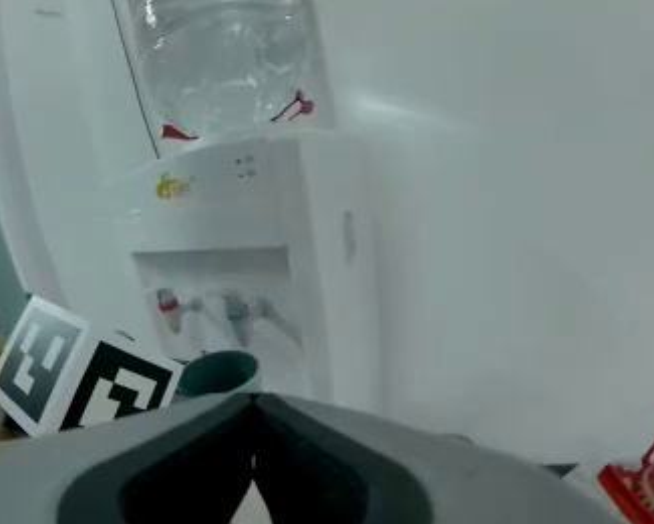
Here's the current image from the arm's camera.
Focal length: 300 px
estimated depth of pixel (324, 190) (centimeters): 30.4
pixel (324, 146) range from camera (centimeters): 30.5
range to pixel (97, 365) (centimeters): 11.8
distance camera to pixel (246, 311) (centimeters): 32.5
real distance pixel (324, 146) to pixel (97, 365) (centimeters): 27.8
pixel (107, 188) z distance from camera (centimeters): 33.2
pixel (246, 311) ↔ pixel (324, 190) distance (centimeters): 15.5
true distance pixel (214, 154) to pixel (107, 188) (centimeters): 19.8
